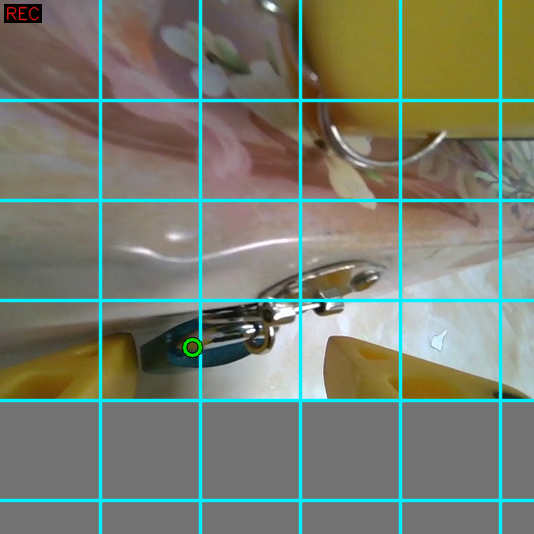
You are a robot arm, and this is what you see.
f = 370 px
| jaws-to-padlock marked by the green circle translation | 9 millimetres to the left, 5 millimetres up and 3 millimetres back |
